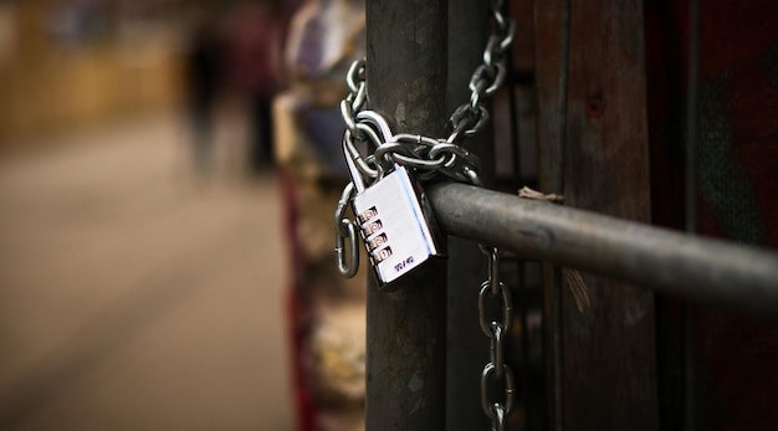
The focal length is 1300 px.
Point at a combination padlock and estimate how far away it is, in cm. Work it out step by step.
Position in the image: (393, 217)
Edges: (364, 112), (407, 272)
Apparent span = √((407 − 364)² + (272 − 112)²) = 166 px
True span ≈ 7.0 cm
Depth = focal length × true span / apparent span = 1300 × 7.0 / 166 = 54.8 cm
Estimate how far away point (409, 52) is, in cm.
57.4
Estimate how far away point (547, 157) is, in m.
0.664
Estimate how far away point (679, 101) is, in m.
0.671
